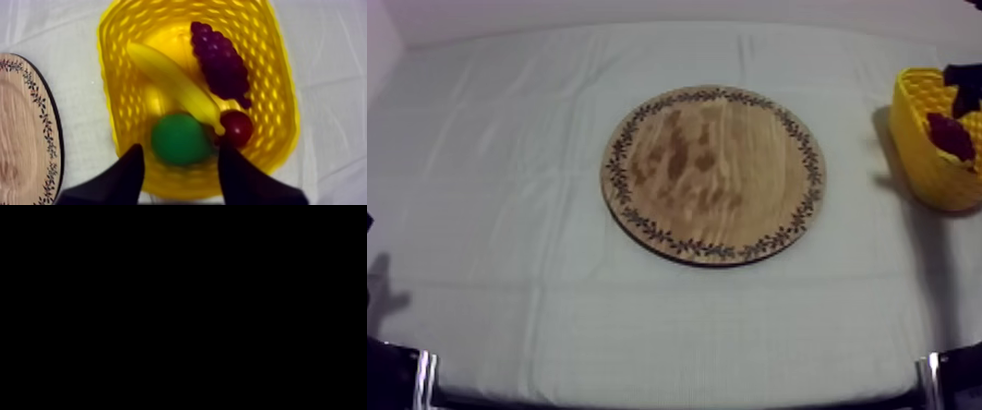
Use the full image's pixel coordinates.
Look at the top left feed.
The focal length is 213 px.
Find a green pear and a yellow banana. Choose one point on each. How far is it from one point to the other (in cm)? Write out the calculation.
Green pear: pixel (180, 139), depth: about 22.1 cm
Yellow banana: pixel (176, 86), depth: about 24.9 cm
Gap in the image plane: about 5.8 cm
Depth gap = 24.9 - 22.1 = 2.8 cm
Total distance = sqrt(gap in the image plane^2 + depth gap^2) = sqrt(5.8^2 + 2.8^2) = 6.4 cm
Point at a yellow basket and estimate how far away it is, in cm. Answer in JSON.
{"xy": [274, 98], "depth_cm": 23.5}
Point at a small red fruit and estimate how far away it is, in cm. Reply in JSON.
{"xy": [238, 128], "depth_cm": 24.7}
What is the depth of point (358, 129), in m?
0.31
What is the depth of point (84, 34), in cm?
28.1
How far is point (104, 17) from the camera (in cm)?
17.5
